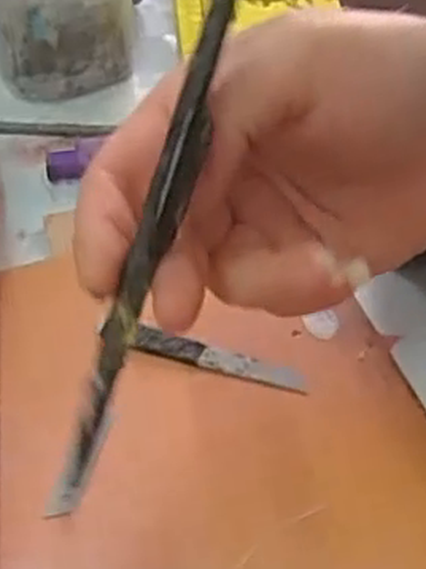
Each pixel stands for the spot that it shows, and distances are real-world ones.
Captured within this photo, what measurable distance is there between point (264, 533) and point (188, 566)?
0.086 ft

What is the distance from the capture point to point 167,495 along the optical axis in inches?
11.17

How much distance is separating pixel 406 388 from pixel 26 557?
13.9cm

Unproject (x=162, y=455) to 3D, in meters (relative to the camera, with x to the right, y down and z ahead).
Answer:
(-0.017, 0.057, 0.294)

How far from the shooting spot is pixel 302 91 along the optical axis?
0.24 metres

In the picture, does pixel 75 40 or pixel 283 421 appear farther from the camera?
pixel 75 40

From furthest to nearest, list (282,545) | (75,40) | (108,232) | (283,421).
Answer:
(75,40)
(283,421)
(282,545)
(108,232)

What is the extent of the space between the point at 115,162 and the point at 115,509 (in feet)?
0.35

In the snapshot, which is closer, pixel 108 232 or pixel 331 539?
pixel 108 232

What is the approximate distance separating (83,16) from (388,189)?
0.20 meters

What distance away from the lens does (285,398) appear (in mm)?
309

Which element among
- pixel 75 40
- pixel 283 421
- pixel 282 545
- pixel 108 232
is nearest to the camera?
pixel 108 232

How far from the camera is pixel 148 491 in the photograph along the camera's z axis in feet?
0.93

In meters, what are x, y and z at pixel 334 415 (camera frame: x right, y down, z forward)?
(0.042, 0.045, 0.304)

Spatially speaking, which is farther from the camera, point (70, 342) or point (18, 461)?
point (70, 342)

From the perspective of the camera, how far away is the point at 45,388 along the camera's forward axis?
0.31m

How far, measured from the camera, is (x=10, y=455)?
295 mm

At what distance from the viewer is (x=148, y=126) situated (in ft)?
0.84

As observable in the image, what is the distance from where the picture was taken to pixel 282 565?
267 mm

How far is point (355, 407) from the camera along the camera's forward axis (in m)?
0.30

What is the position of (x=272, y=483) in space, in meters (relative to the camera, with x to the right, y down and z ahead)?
(0.019, 0.065, 0.286)

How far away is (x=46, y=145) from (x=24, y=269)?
0.236 ft
